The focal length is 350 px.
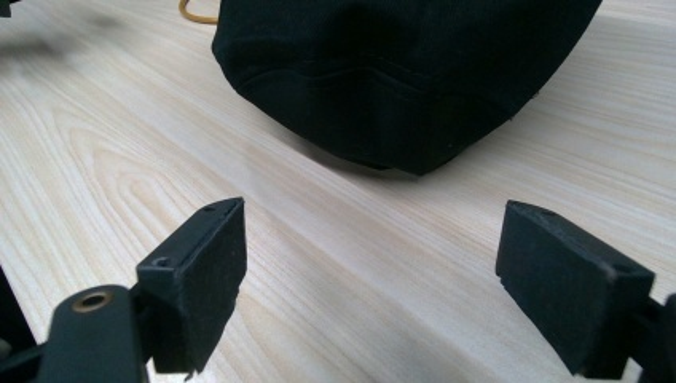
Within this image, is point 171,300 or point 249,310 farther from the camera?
point 249,310

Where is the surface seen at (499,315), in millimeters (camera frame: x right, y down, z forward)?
(61, 47, 131)

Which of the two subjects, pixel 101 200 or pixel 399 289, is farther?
pixel 101 200

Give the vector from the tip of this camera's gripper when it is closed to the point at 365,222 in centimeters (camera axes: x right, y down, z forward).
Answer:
(0.5, 0.9, 5.4)

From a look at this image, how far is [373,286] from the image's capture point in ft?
0.474

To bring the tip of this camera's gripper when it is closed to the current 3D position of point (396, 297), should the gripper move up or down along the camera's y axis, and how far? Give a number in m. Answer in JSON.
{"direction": "down", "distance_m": 0.037}

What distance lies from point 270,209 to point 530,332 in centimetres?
12.5

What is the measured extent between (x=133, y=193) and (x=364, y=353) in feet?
0.519

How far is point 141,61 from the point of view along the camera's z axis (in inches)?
12.43

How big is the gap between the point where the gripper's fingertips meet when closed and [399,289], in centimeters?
4.8

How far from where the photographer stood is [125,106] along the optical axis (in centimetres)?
26.6

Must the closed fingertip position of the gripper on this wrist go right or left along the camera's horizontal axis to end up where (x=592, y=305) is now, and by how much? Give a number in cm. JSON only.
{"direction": "right", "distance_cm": 4.1}

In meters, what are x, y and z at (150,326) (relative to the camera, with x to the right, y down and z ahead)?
(-0.035, 0.025, 0.064)

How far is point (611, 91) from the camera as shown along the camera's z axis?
0.209 meters

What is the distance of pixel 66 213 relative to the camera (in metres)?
0.196

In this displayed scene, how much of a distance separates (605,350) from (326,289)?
0.098 metres

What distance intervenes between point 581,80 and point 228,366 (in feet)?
0.838

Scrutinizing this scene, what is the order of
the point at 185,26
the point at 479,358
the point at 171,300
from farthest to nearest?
the point at 185,26
the point at 479,358
the point at 171,300

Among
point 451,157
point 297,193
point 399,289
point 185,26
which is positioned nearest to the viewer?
point 399,289

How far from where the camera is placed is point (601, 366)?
69mm

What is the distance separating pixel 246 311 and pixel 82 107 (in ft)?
0.787

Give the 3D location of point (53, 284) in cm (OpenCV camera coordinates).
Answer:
(-13.6, 4.5, 16.5)

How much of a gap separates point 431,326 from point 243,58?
0.134 metres

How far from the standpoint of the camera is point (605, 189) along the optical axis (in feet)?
0.533

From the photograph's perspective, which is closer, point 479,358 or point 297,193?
point 479,358

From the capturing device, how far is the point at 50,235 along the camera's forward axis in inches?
7.35

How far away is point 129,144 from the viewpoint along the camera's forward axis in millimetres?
232
